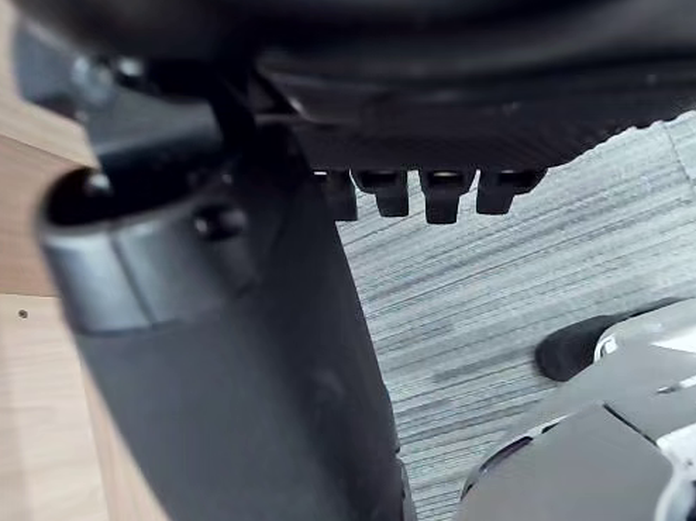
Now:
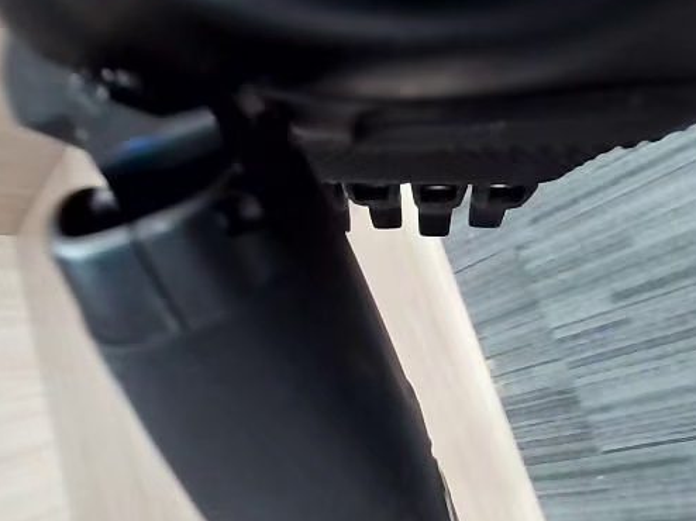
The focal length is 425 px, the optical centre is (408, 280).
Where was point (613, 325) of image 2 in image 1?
[433, 405]
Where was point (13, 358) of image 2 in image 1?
out of view
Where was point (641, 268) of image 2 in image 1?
[459, 353]
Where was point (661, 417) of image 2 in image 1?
hidden
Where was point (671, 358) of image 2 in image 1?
[479, 438]
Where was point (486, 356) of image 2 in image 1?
hidden
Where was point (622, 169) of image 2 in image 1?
[447, 262]
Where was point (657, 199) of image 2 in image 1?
[473, 292]
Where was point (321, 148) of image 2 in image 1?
on the gripper
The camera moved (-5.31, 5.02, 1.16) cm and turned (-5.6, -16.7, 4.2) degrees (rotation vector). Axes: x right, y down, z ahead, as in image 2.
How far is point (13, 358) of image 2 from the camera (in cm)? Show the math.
In image 1: out of view, so can't triangulate
Estimated depth ≈ 51.0 cm
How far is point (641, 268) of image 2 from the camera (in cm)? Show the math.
In image 1: (459, 353)
Lens distortion: small
With the camera's turn undone = (459, 353) rotated by (5.6, 16.7, -4.2) degrees = (596, 306)
Shift in x = 596 - 641 = -45 px
Pixels from centre = 596 - 408 = 188 px
Depth = (focal length × move right - pixels from centre × move ahead) / shift = (425 × (-5.31) - 188 × 1.16) / (-45) = (-2256.75 - 218.08) / (-45) = -2474.83 / (-45) = 55.0 cm
